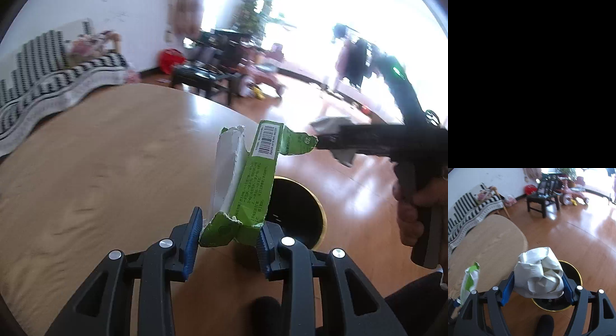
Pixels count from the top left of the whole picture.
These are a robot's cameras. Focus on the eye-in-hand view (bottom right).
### Estimate the distance between the camera and the dark wooden chair at column 543, row 198. (in centimetres) Round it. Format: JSON
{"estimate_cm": 84}

### What's the range from the camera to the crumpled white paper ball at column 538, row 271? (in centimetres) Round it. Format: JSON
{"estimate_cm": 8}

### From this vantage point, how far off is the pink tricycle at column 573, row 195? (in centimetres) Round it. Format: JSON
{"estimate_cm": 109}

### What distance separates the spot at column 562, row 226 from the camera? (in centimetres) Round it. Format: JSON
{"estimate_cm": 85}

### distance from the spot at column 587, row 215 to the crumpled white paper ball at column 538, row 271? (in centimetres) Round it. Format: JSON
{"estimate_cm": 128}

### Distance, the spot at column 559, row 200 to the shiny wooden floor at column 595, row 240? (in centimetres) Round it. Format: JSON
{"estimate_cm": 107}

